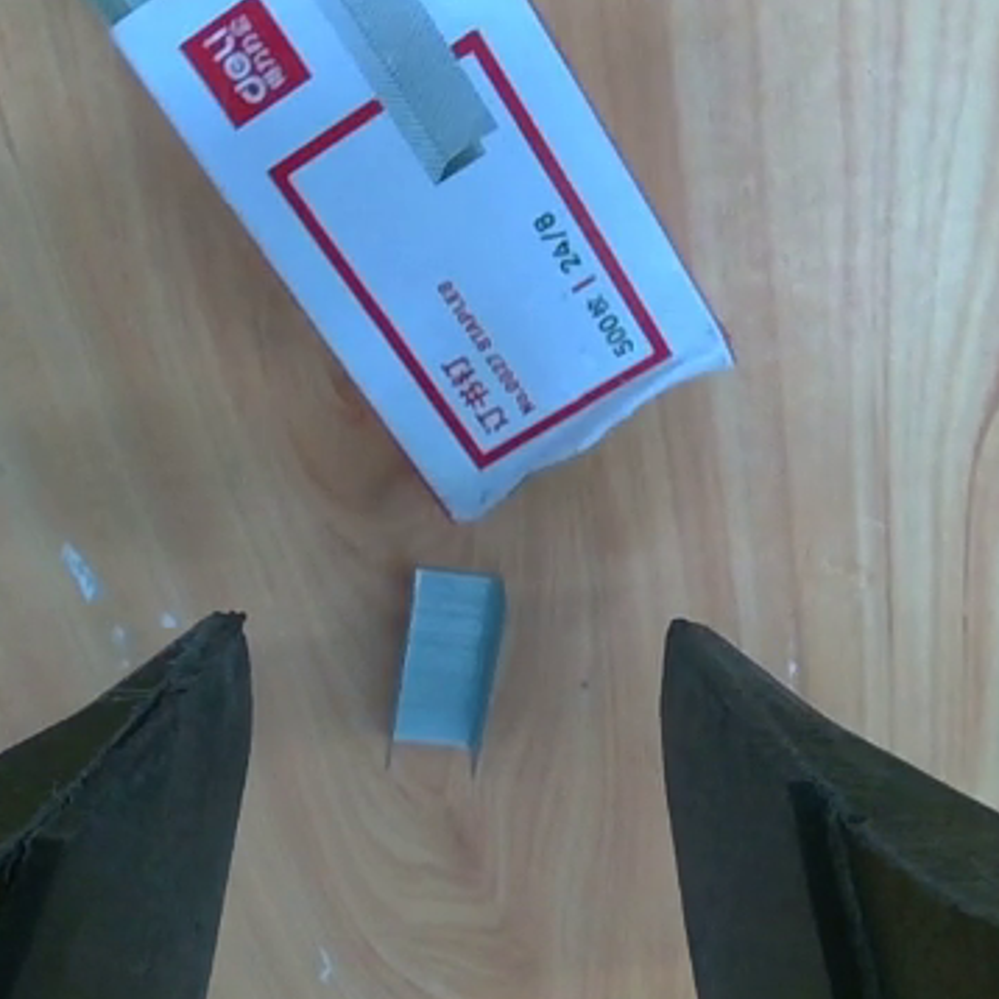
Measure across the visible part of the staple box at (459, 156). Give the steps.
Real size: about 3.8 cm
Edge pixels: (276, 273), (575, 83)
Apparent size = sqrt((575 - 276)^2 + (273 - 83)^2) = 354 px
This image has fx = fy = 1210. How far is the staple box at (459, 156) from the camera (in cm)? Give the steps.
Distance from the camera = focal length * real size / apparent size = 1210 * 3.8 / 354 = 13.0 cm
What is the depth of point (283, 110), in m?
0.13
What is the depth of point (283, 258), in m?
0.13
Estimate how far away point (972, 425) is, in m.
0.16
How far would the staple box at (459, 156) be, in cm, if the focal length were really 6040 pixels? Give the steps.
Distance from the camera = focal length * real size / apparent size = 6040 * 3.8 / 354 = 64.8 cm
